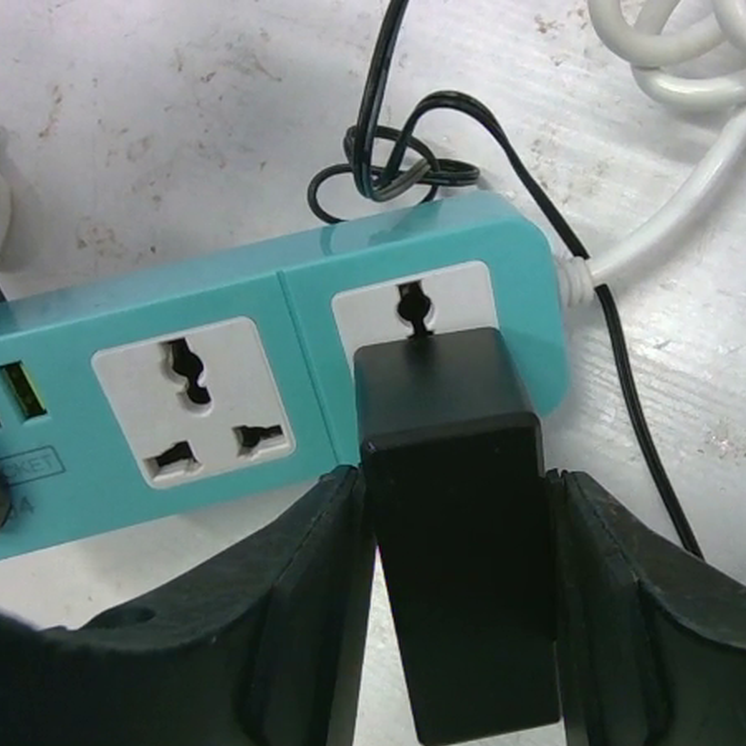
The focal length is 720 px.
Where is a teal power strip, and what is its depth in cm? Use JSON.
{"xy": [30, 359], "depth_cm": 14.0}
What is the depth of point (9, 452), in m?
0.15
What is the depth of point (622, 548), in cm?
9.9
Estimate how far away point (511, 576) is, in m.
0.13
